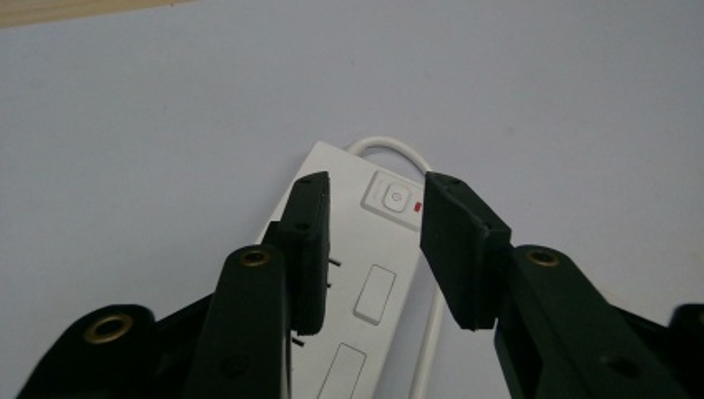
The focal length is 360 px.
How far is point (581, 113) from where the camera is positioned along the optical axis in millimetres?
310

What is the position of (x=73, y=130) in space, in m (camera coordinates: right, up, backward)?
(-0.185, 0.046, -0.238)

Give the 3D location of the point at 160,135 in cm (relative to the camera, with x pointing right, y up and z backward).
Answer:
(-13.1, 4.4, -24.5)

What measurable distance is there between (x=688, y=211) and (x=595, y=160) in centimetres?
7.7

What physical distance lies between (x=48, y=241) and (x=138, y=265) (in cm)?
5.2

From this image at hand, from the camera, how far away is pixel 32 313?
185 mm

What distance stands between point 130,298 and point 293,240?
16.4 cm

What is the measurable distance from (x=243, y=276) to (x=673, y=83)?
455 millimetres

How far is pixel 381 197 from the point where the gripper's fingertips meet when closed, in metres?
0.10

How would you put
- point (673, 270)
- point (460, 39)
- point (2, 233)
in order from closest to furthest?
point (2, 233) → point (673, 270) → point (460, 39)

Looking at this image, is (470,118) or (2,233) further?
(470,118)

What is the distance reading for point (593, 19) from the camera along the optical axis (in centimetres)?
38.3

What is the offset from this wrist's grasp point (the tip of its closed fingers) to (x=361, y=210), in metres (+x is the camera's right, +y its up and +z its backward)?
(-0.005, -0.004, -0.099)

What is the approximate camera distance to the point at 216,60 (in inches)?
11.18

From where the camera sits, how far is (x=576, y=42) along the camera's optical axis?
0.36 meters

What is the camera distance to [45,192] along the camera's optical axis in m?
0.22

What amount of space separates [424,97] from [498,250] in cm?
23.8

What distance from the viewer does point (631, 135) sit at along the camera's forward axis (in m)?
0.31

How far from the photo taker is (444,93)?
298 mm

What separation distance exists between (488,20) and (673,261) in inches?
10.25

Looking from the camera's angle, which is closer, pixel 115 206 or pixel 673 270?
pixel 115 206

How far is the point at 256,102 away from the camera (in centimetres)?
27.0

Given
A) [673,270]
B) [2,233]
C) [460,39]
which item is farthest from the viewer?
[460,39]

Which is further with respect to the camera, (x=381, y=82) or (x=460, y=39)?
(x=460, y=39)

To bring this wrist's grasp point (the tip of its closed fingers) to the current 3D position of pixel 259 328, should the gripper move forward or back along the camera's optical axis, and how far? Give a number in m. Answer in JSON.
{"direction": "back", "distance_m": 0.054}

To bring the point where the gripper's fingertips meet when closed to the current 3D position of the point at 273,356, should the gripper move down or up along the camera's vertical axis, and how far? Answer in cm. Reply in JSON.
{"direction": "down", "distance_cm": 2.1}

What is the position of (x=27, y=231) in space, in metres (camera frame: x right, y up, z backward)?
(-0.185, -0.018, -0.204)
